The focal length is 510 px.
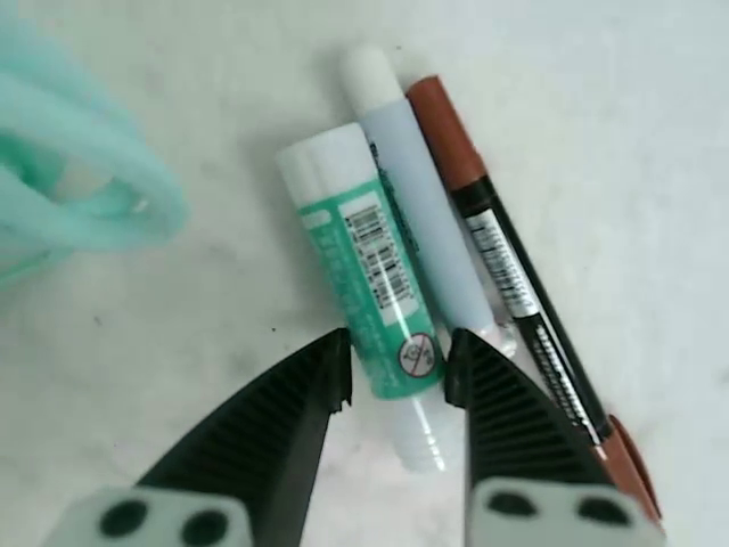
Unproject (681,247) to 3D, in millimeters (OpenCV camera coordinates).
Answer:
(102, -9, 173)

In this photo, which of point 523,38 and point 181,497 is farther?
point 523,38

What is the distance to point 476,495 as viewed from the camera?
7.8cm

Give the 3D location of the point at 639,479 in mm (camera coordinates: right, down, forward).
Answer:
(88, 69, 173)

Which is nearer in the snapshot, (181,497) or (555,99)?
(181,497)

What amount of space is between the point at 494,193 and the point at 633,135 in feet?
0.170

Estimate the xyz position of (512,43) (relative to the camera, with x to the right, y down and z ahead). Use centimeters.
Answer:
(3.9, -6.7, 15.0)

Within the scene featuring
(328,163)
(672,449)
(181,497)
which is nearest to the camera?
(181,497)

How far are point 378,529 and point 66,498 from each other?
0.101 metres

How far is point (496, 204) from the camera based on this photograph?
0.150 metres

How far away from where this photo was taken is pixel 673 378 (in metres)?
0.182

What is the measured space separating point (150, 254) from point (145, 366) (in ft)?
0.112

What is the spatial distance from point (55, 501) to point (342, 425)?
3.57 inches

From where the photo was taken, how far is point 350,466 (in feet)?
0.569

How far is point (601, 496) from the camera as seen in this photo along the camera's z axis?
0.078 meters

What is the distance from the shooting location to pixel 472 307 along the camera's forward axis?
0.498ft

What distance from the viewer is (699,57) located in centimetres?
16.1

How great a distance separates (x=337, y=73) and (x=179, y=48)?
4.3cm

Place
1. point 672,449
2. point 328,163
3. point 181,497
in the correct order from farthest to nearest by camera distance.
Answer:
point 672,449 → point 328,163 → point 181,497

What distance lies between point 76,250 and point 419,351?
100mm

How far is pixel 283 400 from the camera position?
10.7cm

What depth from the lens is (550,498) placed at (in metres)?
0.077

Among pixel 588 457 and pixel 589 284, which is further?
pixel 589 284
